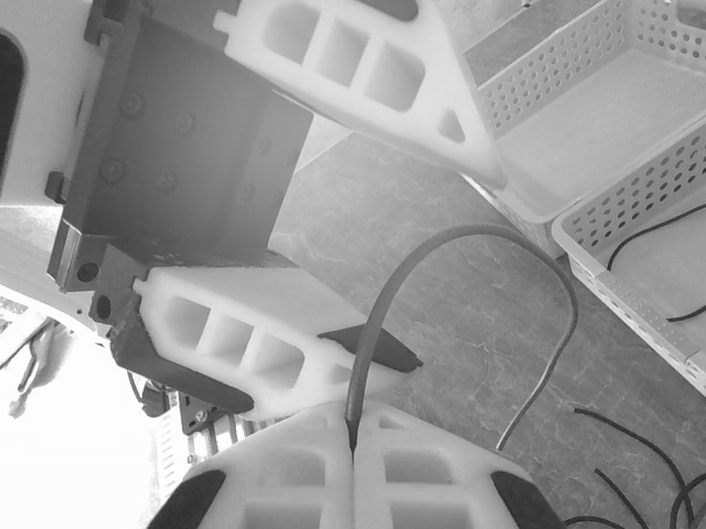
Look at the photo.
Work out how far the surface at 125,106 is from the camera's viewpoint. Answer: 0.100 m
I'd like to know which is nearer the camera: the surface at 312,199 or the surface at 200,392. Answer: the surface at 200,392
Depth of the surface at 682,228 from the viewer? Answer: 0.396 m
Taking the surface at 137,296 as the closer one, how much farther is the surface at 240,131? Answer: 0.028 m
